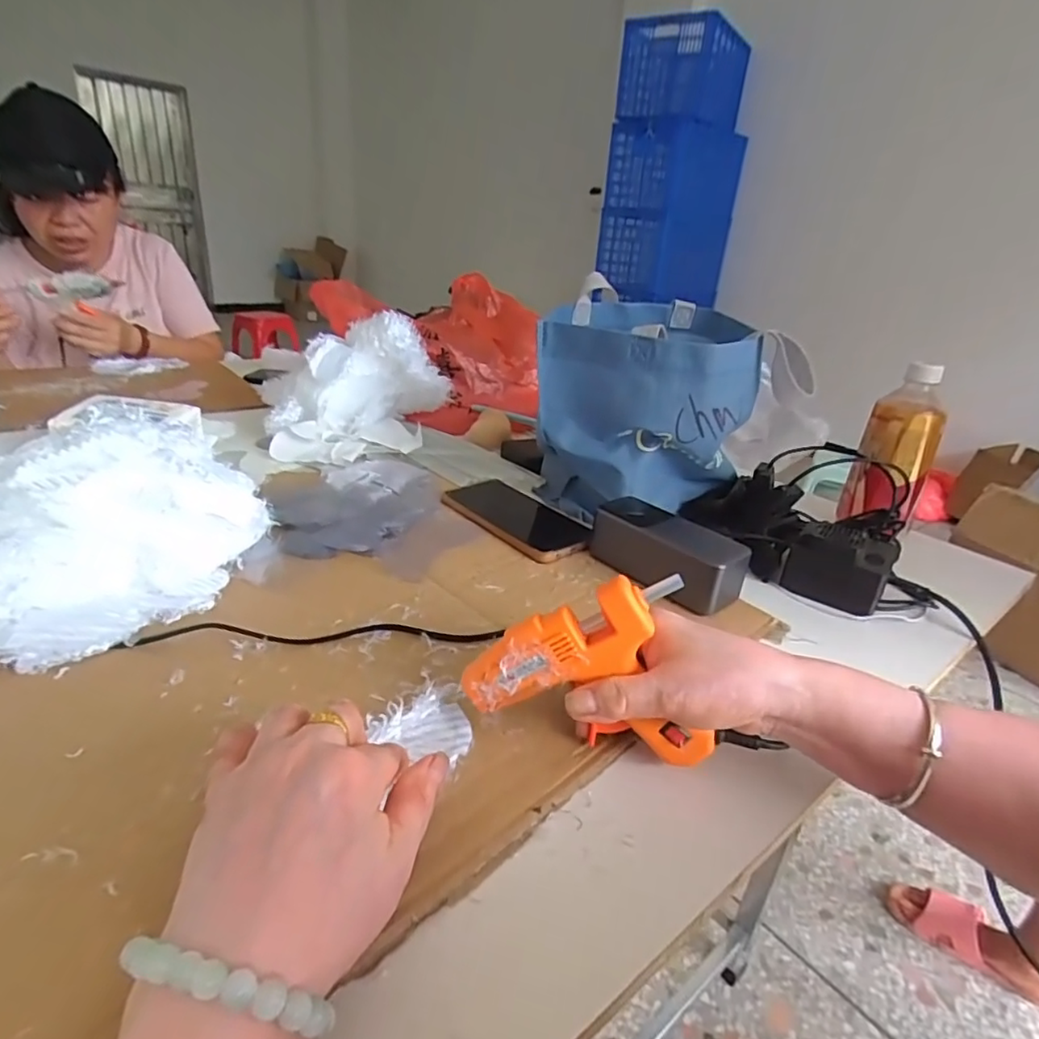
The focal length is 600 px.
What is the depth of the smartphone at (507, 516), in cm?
60.6
